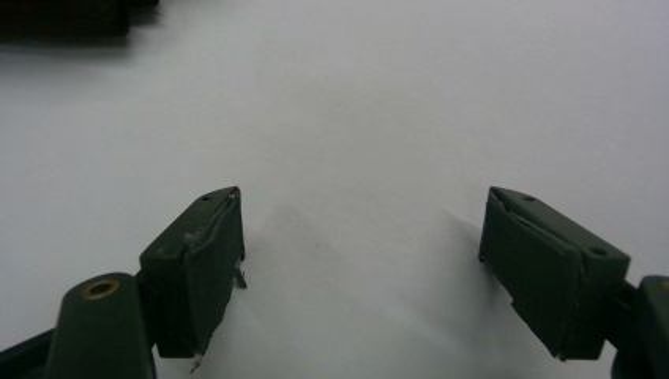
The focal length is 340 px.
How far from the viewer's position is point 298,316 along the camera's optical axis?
103 millimetres

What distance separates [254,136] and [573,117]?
128mm

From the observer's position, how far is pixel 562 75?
150 millimetres

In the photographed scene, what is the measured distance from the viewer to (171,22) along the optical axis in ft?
0.54

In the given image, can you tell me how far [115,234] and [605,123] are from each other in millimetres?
187

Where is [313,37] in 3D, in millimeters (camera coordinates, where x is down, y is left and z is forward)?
(-70, 10, 158)

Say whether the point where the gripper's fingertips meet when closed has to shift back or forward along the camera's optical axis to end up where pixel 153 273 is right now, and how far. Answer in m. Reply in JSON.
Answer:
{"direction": "back", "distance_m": 0.051}

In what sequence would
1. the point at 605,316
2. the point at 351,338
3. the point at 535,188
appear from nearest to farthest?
the point at 605,316, the point at 351,338, the point at 535,188

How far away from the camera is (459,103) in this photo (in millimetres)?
140

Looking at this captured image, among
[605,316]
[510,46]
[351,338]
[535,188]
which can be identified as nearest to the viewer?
[605,316]

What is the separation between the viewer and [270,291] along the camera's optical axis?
10.6cm

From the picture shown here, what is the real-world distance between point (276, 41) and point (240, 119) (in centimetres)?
4.5

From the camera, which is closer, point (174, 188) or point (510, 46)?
point (174, 188)

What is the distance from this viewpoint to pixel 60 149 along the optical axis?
128mm

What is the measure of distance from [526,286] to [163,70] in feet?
0.51

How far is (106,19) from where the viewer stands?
155 millimetres

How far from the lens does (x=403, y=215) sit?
0.387ft

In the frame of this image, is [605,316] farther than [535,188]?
No

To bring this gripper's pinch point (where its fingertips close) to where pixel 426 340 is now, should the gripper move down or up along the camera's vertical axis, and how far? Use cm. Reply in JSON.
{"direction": "down", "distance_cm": 3.8}

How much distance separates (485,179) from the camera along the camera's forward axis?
0.13 m

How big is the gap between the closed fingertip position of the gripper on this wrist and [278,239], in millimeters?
29

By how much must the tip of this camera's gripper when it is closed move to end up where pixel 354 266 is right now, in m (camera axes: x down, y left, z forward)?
(0.018, 0.002, -0.002)

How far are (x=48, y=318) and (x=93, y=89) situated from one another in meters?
0.09

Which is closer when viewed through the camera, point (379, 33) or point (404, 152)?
point (404, 152)

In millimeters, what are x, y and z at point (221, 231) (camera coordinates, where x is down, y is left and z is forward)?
(10, 25, 77)

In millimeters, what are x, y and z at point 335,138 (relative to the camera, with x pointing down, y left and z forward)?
(-19, -1, 132)

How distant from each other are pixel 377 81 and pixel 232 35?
0.07 metres
